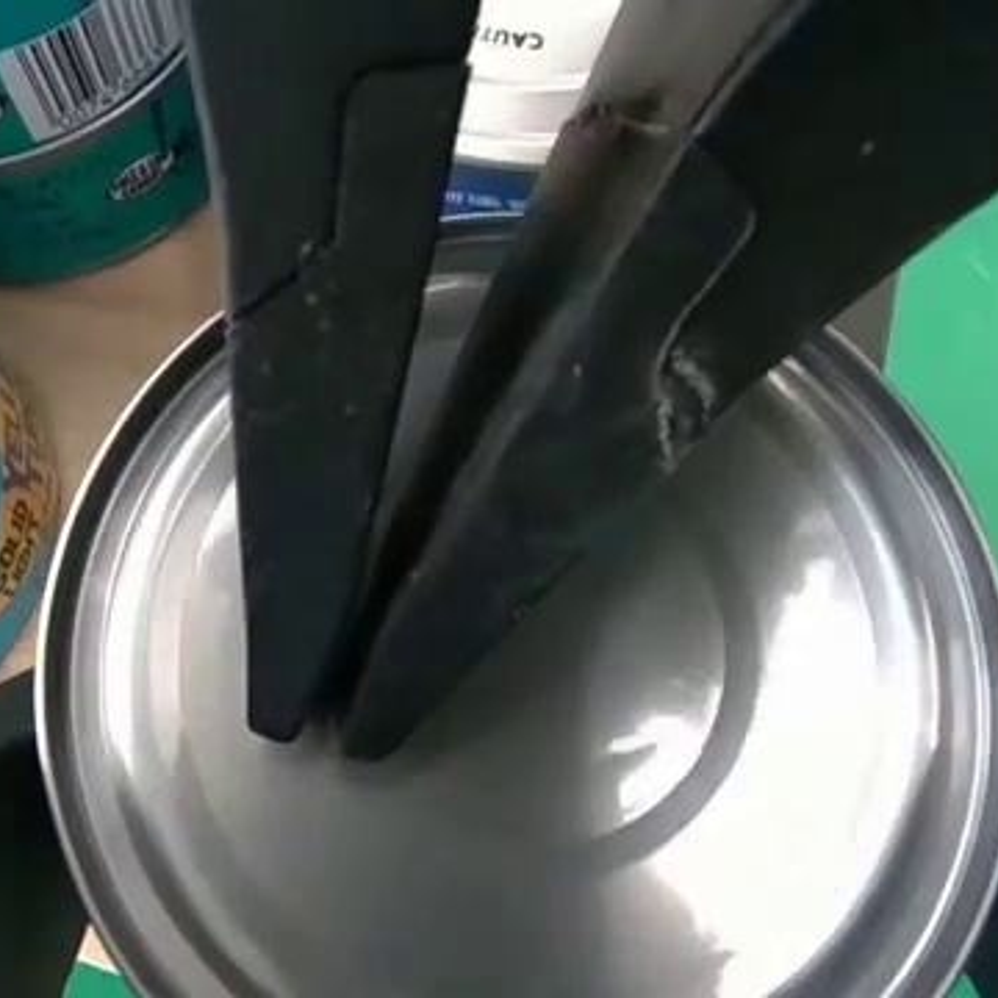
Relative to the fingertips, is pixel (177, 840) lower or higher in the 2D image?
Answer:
lower
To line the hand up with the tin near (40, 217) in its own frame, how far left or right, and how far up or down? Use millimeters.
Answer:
left by 71 and up by 50
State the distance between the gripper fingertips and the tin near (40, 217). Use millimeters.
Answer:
102
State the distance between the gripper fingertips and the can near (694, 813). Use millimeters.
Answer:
34
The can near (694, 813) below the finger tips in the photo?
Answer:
yes
